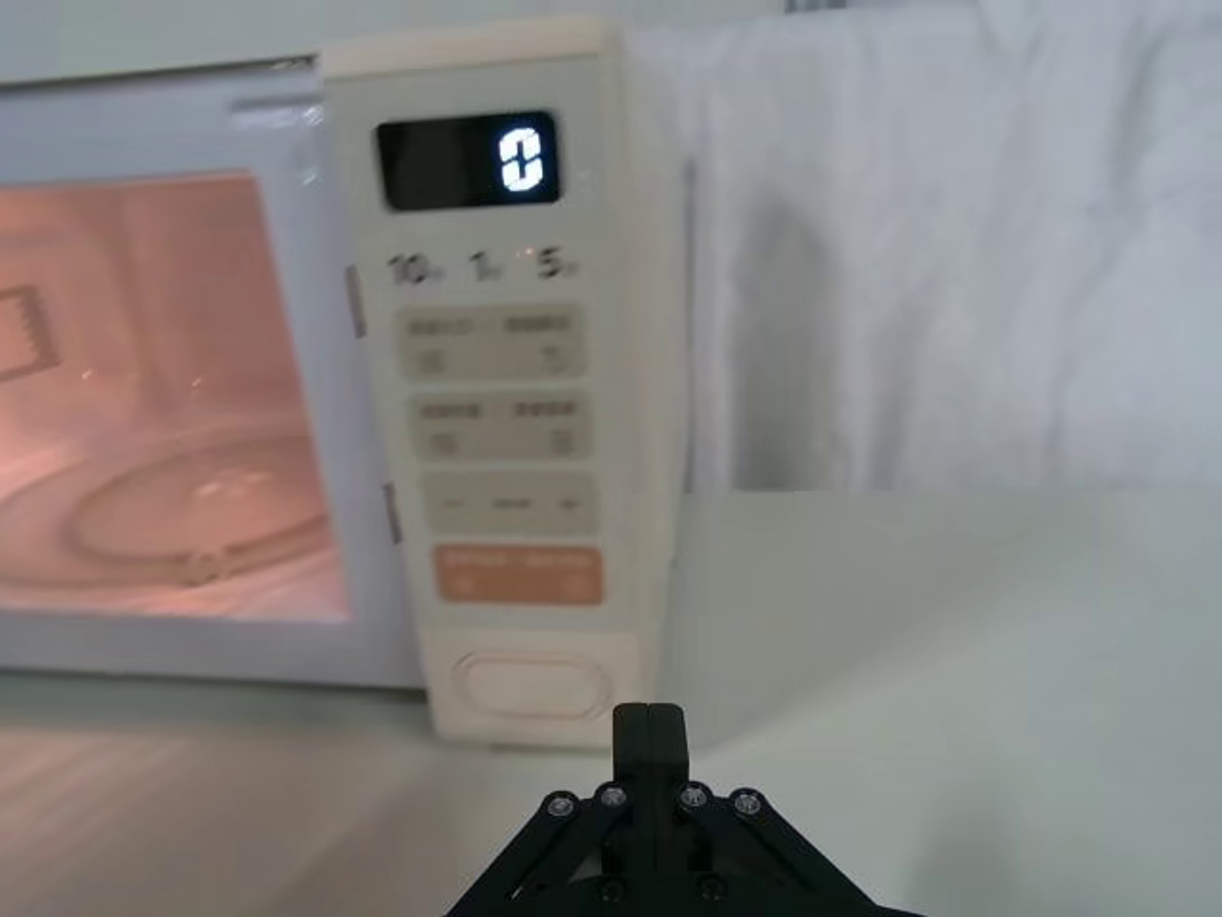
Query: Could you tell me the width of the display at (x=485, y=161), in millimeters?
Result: Roughly 23 millimeters.
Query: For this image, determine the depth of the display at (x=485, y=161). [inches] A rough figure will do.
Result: Depth: 8 inches.
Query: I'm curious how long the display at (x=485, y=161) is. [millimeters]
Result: Best guess, 51 millimeters.
